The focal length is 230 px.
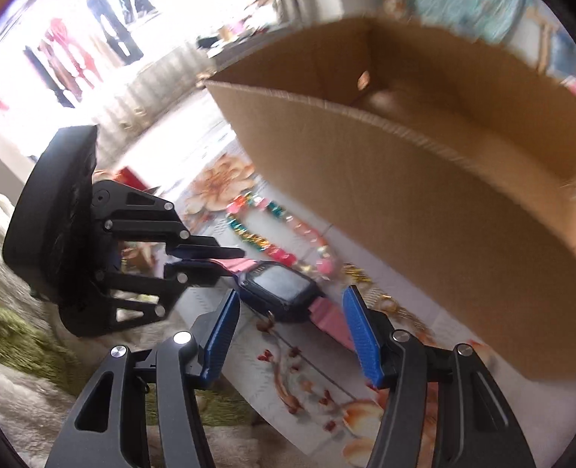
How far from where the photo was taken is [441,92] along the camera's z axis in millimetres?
196

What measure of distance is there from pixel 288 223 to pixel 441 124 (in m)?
0.201

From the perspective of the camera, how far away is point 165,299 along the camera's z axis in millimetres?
117

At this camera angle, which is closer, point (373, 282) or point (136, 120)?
point (373, 282)

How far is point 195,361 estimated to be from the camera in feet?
0.211

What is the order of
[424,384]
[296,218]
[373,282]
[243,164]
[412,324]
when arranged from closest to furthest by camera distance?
1. [424,384]
2. [412,324]
3. [373,282]
4. [296,218]
5. [243,164]

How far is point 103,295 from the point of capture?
9.7cm

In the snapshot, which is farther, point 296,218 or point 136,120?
point 136,120

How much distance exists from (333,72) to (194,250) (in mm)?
224

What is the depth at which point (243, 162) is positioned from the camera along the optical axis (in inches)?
9.66

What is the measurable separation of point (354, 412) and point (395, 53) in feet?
1.212

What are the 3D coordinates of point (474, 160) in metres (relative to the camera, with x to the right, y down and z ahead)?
(0.178, -0.071, 0.158)

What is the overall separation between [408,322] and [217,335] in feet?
0.379

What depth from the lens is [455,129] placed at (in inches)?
7.12

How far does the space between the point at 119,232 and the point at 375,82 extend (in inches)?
12.99

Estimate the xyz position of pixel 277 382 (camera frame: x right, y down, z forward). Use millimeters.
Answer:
(-7, 99, 132)

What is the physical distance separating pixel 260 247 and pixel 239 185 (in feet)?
0.266

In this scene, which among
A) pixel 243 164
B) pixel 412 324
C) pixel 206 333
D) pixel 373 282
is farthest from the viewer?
pixel 243 164

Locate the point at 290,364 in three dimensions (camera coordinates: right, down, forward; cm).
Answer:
(0.1, 8.6, 13.6)

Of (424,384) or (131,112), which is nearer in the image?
(424,384)

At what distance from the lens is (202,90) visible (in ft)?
5.986

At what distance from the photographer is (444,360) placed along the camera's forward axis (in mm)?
59

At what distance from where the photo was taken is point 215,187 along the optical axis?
239 millimetres
